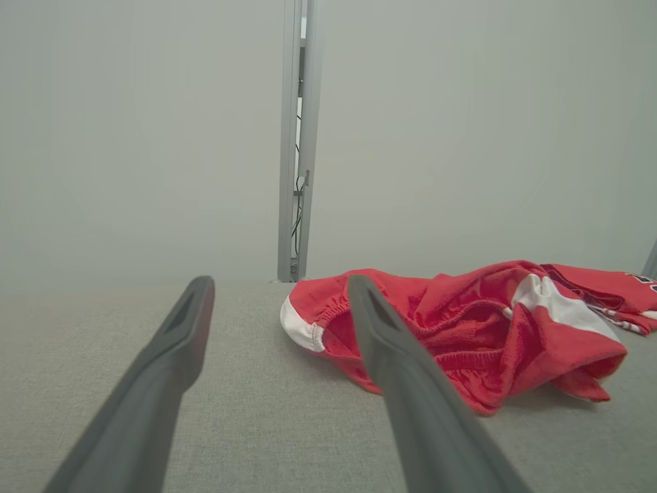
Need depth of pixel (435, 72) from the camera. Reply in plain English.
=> Maybe 72.1 cm.
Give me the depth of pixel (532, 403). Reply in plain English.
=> About 30.0 cm from the camera.
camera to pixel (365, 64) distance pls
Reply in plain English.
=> 68.9 cm from the camera.
